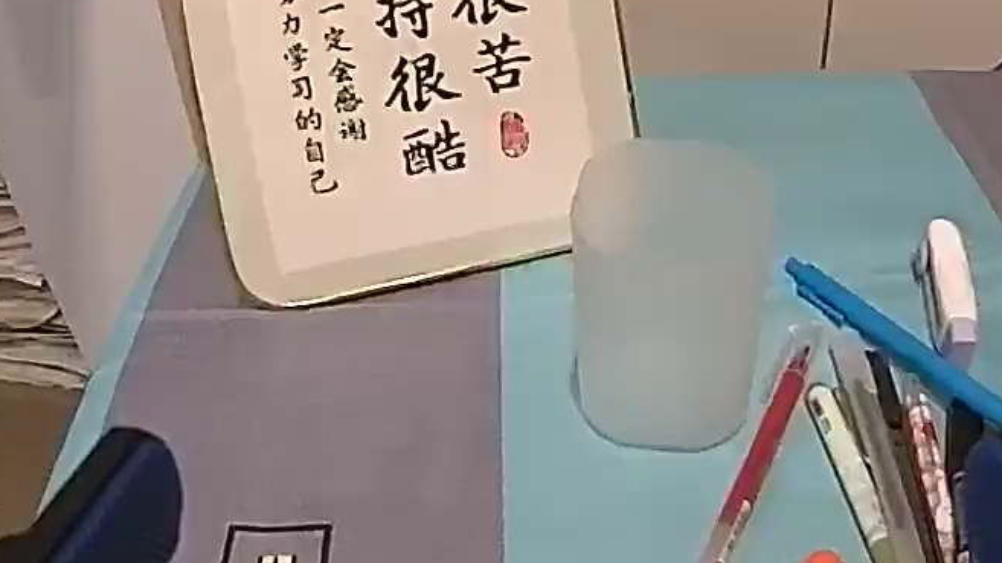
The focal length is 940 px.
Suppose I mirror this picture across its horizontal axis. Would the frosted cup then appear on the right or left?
right
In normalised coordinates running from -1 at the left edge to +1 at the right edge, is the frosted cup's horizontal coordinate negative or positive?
positive
